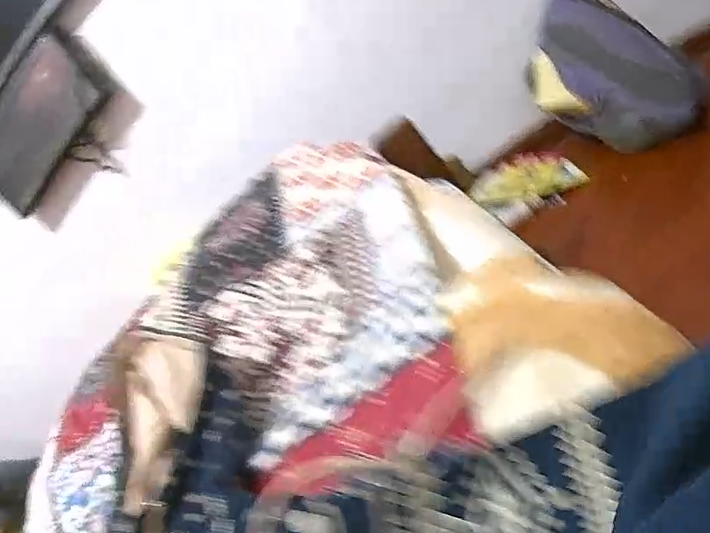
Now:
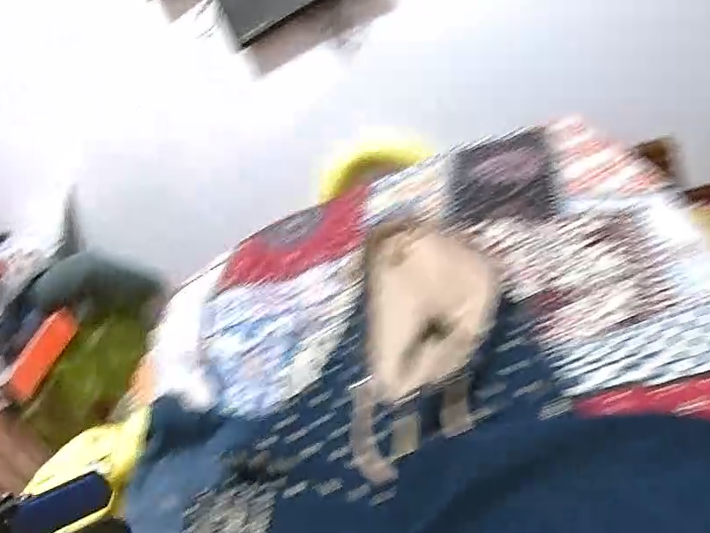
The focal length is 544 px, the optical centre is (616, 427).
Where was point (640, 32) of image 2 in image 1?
[382, 23]
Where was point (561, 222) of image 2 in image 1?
[285, 262]
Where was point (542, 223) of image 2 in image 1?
[268, 272]
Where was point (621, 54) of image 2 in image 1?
[371, 53]
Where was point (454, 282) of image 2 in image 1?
[179, 383]
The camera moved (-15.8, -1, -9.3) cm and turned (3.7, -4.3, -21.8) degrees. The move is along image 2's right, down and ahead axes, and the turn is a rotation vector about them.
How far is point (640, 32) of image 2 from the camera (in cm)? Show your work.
In image 1: (382, 23)
Lens distortion: too large to triangulate
Depth: about 109.6 cm
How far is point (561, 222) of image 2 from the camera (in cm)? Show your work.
In image 1: (285, 262)
Lens distortion: too large to triangulate
Depth: about 58.9 cm
